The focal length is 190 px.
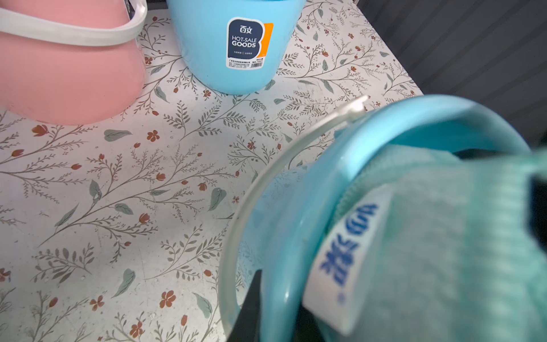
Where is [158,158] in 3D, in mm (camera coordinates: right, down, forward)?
(-161, -17, 268)

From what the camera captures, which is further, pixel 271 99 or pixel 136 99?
pixel 271 99

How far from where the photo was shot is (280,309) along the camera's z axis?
2.65 inches

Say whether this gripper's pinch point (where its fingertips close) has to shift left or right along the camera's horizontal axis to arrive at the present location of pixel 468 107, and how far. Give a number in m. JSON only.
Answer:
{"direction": "right", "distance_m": 0.087}

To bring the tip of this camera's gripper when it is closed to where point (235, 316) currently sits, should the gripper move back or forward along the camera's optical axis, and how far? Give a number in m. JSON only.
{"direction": "forward", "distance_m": 0.058}

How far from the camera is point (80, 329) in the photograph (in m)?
0.19

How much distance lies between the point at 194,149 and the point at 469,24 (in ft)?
2.06

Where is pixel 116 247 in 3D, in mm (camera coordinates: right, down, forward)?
(-183, 84, 223)

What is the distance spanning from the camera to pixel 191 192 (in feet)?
0.86

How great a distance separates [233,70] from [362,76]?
0.32m

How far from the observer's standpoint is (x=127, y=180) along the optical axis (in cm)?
24.9

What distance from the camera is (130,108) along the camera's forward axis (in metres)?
0.28

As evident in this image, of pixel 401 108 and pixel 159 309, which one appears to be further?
pixel 159 309

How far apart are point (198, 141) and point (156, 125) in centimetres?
6.2

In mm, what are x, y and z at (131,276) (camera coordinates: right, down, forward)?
(-162, 112, 218)

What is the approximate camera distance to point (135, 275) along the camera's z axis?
8.62 inches

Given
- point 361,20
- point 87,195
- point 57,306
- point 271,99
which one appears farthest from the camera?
point 361,20

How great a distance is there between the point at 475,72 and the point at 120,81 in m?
0.69

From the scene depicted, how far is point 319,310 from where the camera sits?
0.07m

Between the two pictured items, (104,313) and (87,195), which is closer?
(104,313)

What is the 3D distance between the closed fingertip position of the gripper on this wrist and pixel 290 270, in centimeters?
3.0

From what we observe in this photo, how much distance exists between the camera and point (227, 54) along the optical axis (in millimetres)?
244

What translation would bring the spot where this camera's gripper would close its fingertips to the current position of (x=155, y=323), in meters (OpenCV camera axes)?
(-0.130, 0.106, 0.114)

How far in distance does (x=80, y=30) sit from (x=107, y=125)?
150mm

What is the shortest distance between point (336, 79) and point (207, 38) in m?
0.29

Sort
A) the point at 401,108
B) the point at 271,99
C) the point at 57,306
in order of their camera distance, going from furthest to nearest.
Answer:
the point at 271,99
the point at 57,306
the point at 401,108

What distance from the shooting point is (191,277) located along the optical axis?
232 mm
